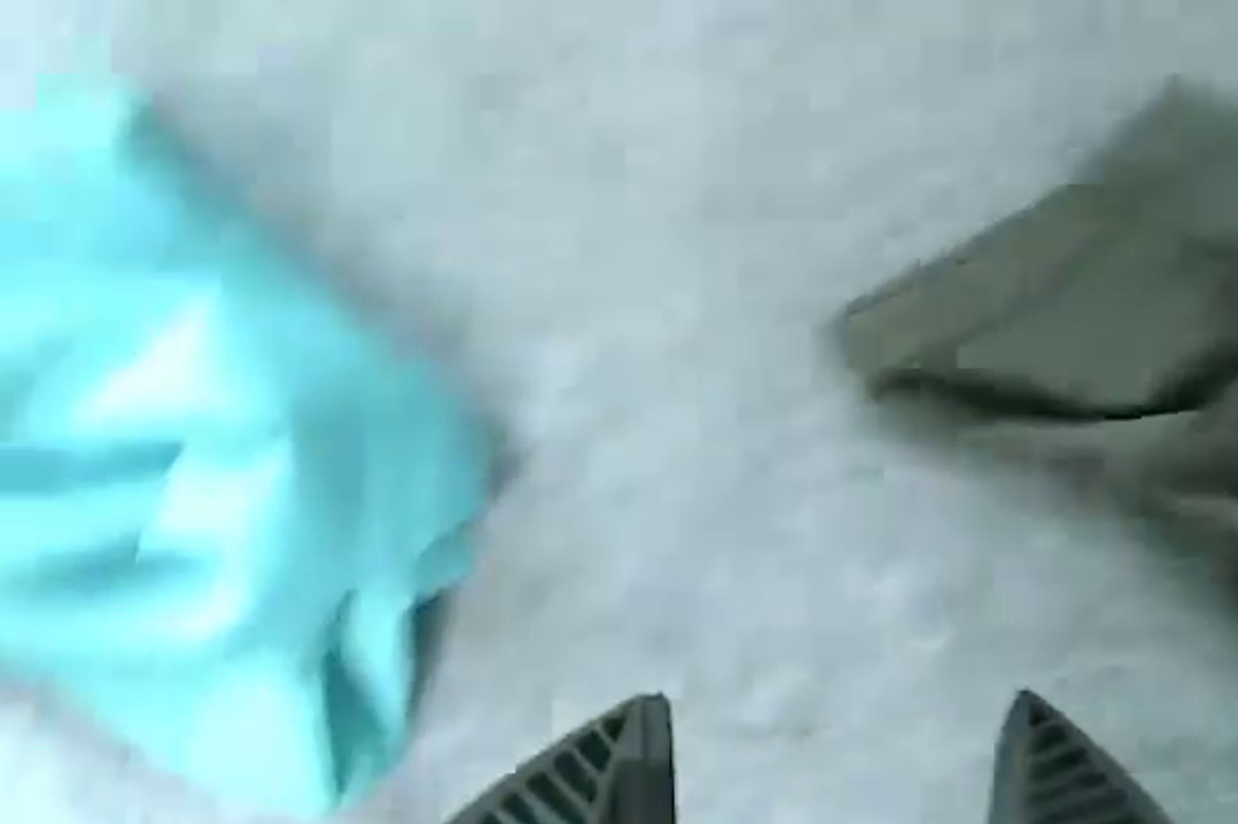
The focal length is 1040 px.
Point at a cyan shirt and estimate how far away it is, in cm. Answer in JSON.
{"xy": [205, 461], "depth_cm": 22.0}
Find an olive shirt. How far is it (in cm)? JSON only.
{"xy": [1197, 348], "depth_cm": 26.3}
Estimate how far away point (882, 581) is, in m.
0.268
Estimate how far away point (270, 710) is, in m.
0.249
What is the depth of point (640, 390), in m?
0.271
